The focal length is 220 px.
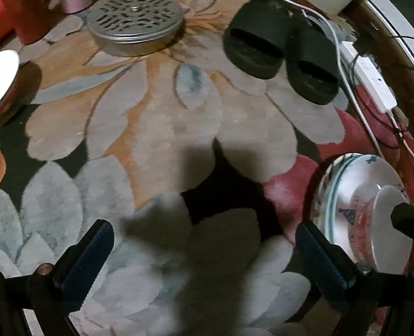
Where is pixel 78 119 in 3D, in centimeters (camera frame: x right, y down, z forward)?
(-14.8, -5.5, 21.6)

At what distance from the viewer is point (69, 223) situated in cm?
18.5

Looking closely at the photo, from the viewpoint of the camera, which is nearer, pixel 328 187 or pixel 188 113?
pixel 328 187

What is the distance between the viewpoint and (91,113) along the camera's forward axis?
0.222 meters

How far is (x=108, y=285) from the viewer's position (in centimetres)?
17.8

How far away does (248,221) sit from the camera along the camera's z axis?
22.7 cm

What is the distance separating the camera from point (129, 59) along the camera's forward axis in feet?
0.829

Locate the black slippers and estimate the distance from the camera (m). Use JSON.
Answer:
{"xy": [282, 48], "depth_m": 0.267}

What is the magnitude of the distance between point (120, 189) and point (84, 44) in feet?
0.741

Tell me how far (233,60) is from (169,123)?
0.134m

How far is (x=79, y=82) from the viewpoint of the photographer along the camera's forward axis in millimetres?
229

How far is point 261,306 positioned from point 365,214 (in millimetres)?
153

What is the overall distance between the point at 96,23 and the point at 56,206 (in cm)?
23.7

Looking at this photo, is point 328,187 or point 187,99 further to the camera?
point 187,99

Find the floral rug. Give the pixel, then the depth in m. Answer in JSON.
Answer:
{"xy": [144, 122], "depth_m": 0.233}

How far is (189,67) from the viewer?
0.267 meters

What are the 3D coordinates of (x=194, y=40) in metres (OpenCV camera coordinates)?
(-0.018, -0.190, 0.285)

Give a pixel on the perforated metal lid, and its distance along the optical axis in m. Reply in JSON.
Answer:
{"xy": [137, 19], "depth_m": 0.231}

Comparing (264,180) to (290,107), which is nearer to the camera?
(264,180)

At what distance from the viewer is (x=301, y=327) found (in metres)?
0.201
